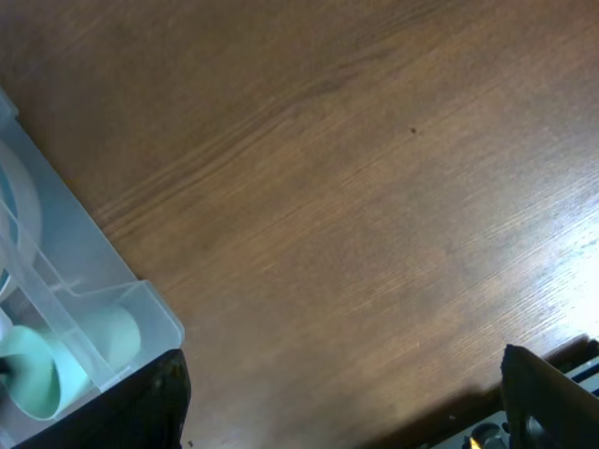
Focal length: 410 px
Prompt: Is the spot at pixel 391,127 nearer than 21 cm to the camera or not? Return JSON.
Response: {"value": false}

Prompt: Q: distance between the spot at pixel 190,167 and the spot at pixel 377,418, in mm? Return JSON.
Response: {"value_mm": 299}

